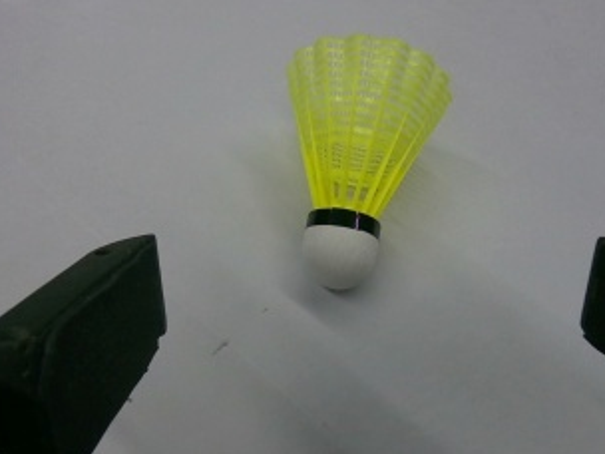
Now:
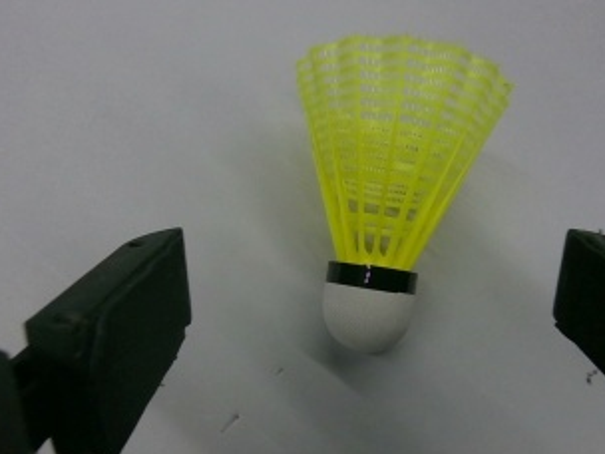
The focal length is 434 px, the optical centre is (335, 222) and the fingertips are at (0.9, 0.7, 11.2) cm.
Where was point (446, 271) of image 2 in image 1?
[413, 238]
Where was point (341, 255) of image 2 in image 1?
[316, 204]
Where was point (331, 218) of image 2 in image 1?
[310, 178]
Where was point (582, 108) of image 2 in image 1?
[535, 121]
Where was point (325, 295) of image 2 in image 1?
[304, 239]
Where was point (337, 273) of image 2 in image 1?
[313, 219]
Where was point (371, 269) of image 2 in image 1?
[340, 211]
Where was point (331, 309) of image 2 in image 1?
[307, 246]
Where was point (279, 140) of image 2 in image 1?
[276, 140]
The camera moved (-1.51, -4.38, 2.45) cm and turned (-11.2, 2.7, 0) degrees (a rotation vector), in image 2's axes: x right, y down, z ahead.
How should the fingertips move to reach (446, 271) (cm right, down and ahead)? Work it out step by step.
Same point in image 1: (413, 238)
Lens distortion: small
Without the rotation = (413, 238) rotated by (11.2, -2.7, 0) degrees = (393, 153)
Shift in y = 153 - 271 = -118 px
Pixels from centre = 153 - 222 = -69 px
Depth = (focal length · move down - pixels from centre · move ahead) / shift = (434 · (-4.38) - (-69) · 2.45) / (-118) = (-1900.92 - (-169.05)) / (-118) = -1731.87 / (-118) = 14.7 cm
Right of the camera = (x - centre x) · depth / focal length = (446 - 335) · 14.7 / 434 = 3.8 cm
Down from the camera = (y - centre y) · depth / focal length = (271 - 222) · 14.7 / 434 = 1.7 cm
From the fingertips = (right, down, depth) - fingertips = (3.8, 1.7, 14.7) - (0.9, 0.7, 11.2) = (2.9, 1.0, 3.5) cm
If I closed now, would that point be between the fingertips? no
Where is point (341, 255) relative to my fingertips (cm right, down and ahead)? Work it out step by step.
Same point in image 1: (316, 204)
Lens distortion: small
Without the rotation = (316, 204) rotated by (11.2, -2.7, 0) degrees = (295, 117)
Shift in y = 117 - 255 = -138 px
Pixels from centre = 117 - 222 = -105 px
Depth = (focal length · move down - pixels from centre · move ahead) / shift = (434 · (-4.38) - (-105) · 2.45) / (-138) = (-1900.92 - (-257.25)) / (-138) = -1643.67 / (-138) = 11.9 cm
Right of the camera = (x - centre x) · depth / focal length = (341 - 335) · 11.9 / 434 = 0.2 cm
Down from the camera = (y - centre y) · depth / focal length = (255 - 222) · 11.9 / 434 = 0.9 cm
From the fingertips = (right, down, depth) - fingertips = (0.2, 0.9, 11.9) - (0.9, 0.7, 11.2) = (-0.7, 0.2, 0.7) cm
If I closed now, would that point be between the fingertips? maybe
